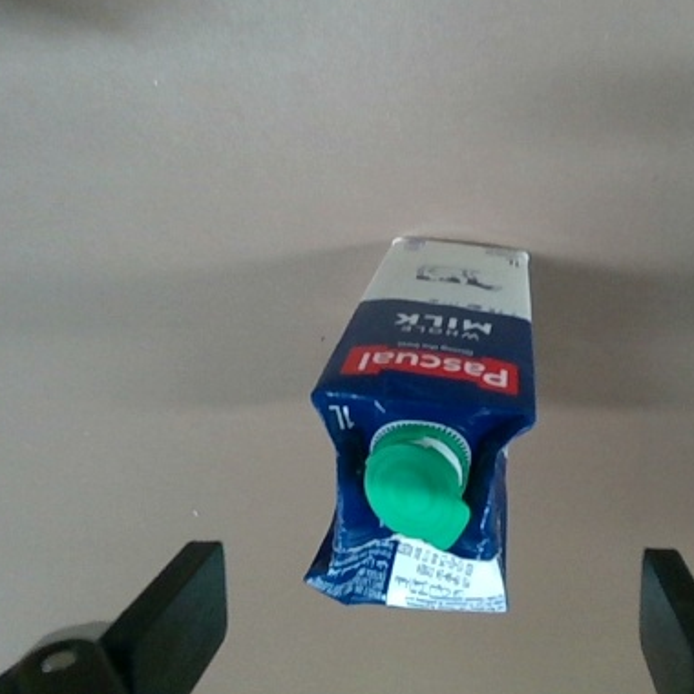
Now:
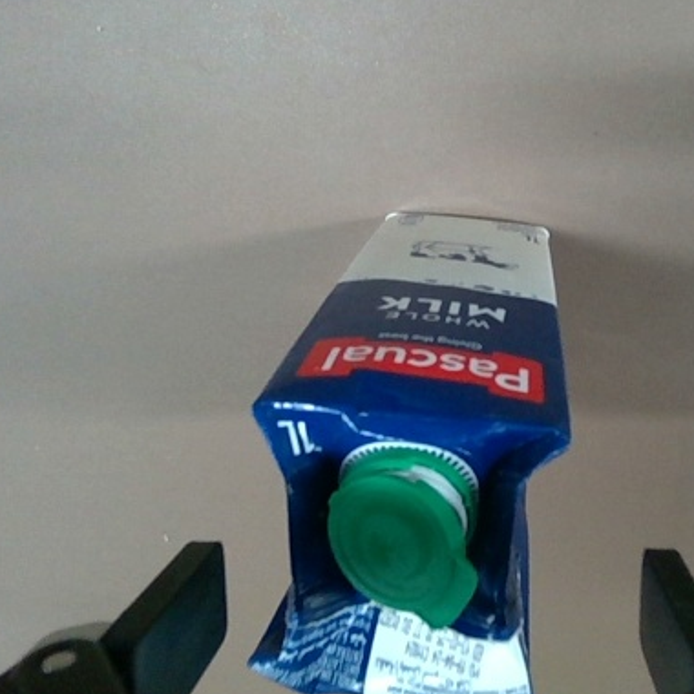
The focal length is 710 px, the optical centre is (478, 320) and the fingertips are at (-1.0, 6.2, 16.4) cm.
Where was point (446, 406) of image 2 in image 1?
[448, 396]
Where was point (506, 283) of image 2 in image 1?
[492, 303]
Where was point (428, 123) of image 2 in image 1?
[429, 161]
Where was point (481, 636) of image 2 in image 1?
[471, 557]
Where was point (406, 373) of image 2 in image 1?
[419, 372]
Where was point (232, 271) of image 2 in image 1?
[262, 285]
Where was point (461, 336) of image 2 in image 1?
[458, 345]
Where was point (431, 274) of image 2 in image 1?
[434, 295]
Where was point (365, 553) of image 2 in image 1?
[390, 498]
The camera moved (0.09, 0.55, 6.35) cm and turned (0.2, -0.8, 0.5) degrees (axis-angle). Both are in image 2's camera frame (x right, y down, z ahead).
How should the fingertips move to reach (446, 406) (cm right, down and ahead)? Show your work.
Same point in image 1: (448, 396)
Lens distortion: small
Without the rotation = (448, 396) rotated by (-0.2, 0.8, -0.5) degrees = (459, 399)
Disparity in x = 459 - 446 = 13 px
Pixels from centre = 459 - 478 = -19 px
Depth = (focal length · move right - pixels from centre · move ahead) / disparity = (710 · 0.09 - (-19) · 6.35) / 13 = (63.9 - (-120.65)) / 13 = 184.55 / 13 = 14.2 cm
Right of the camera = (x - centre x) · depth / focal length = (446 - 478) · 14.2 / 710 = -0.6 cm
Down from the camera = (y - centre y) · depth / focal length = (406 - 320) · 14.2 / 710 = 1.7 cm
From the fingertips = (right, down, depth) - fingertips = (-0.6, 1.7, 14.2) - (-1.0, 6.2, 16.4) = (0.4, -4.5, -2.2) cm
Between the fingers? no
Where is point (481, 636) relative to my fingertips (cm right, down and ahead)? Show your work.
Same point in image 1: (471, 557)
Lens distortion: small
Without the rotation = (471, 557) rotated by (-0.2, 0.8, -0.5) degrees = (483, 560)
Disparity in y = 560 - 636 = -76 px
Pixels from centre = 560 - 320 = 240 px
Depth = (focal length · move down - pixels from centre · move ahead) / disparity = (710 · 0.55 - 240 · 6.35) / (-76) = (390.5 - 1524) / (-76) = -1133.5 / (-76) = 14.9 cm
Right of the camera = (x - centre x) · depth / focal length = (481 - 478) · 14.9 / 710 = 0.1 cm
Down from the camera = (y - centre y) · depth / focal length = (636 - 320) · 14.9 / 710 = 6.6 cm
From the fingertips = (right, down, depth) - fingertips = (0.1, 6.6, 14.9) - (-1.0, 6.2, 16.4) = (1.1, 0.4, -1.5) cm
Between the fingers? yes
